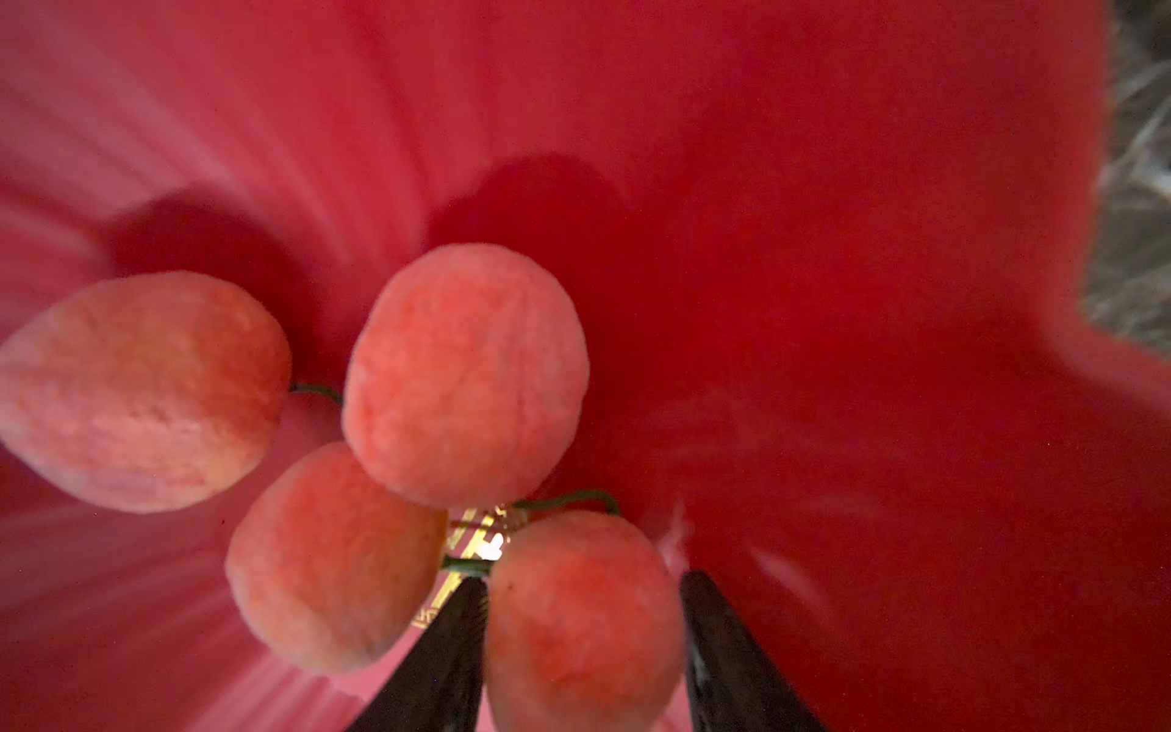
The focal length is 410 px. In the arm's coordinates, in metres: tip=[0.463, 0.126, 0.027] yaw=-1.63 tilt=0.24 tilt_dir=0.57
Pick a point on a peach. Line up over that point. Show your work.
Peach: at (580, 634)
Spot straight below the gripper: (586, 598)
Offset right in the image ≈ 0.001 m
Offset up in the image ≈ 0.009 m (measured parallel to the ground, though from here the point appears below the landing spot)
Image right, in the arm's axes = (cos(yaw), sin(yaw)) = (cos(-1.63), sin(-1.63)) = (-0.059, -0.998)
Image up, in the arm's axes = (-sin(yaw), cos(yaw)) = (0.998, -0.059)
Move = offset right * image right + offset up * image up = 0.001 * (-0.059, -0.998) + 0.009 * (0.998, -0.059) = (0.009, -0.002) m
Target = tip + move = (0.463, 0.126) + (0.009, -0.002) = (0.472, 0.124) m
Distance to move = sqrt(0.009^2 + (-0.002)^2) = 0.009 m
Lined up already (within 0.02 m)? 0.009 < 0.02, so yes
